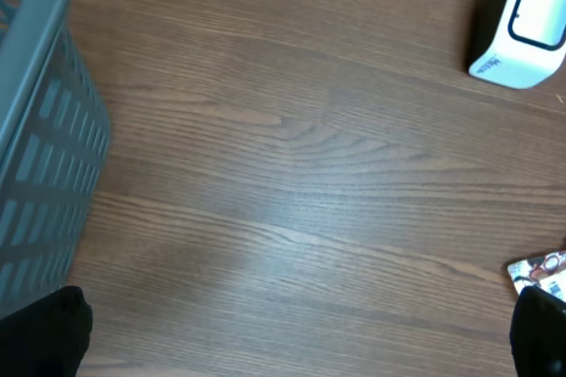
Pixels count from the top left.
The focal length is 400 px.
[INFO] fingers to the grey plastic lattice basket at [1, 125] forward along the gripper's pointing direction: 3.2 inches
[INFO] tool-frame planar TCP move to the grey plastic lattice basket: left by 4.5 inches, up by 0.7 inches
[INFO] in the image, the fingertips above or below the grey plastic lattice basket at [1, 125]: below
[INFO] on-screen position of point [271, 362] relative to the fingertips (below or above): below
